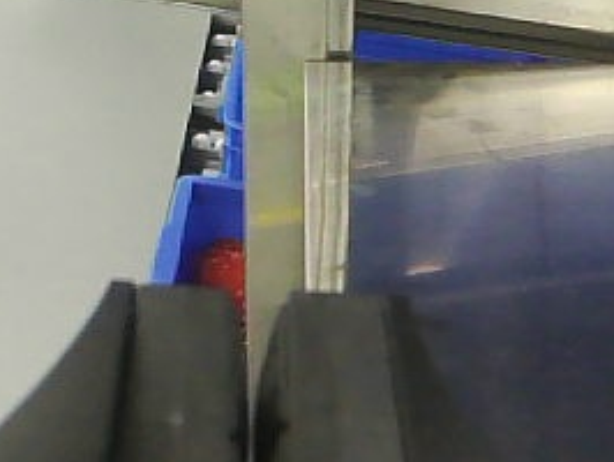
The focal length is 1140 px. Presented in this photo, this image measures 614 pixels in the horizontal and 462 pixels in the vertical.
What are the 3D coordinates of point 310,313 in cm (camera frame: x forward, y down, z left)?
(10.8, 0.8, 0.0)

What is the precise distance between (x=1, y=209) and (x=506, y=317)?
1.592m

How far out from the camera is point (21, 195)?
192.6cm

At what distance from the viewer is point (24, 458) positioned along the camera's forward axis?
8.8cm

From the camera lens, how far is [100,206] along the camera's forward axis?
1.886 m

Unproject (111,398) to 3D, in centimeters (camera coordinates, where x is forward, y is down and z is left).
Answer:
(9.8, 1.4, 1.6)

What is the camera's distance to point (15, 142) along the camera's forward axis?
211.9cm

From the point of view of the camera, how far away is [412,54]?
681 millimetres

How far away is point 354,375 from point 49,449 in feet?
0.088

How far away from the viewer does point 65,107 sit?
2.280m

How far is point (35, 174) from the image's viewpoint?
199.3 cm

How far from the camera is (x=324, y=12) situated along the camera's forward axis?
2.046 ft

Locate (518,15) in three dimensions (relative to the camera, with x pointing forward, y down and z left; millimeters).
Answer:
(641, -121, -118)

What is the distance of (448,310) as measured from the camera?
399 millimetres
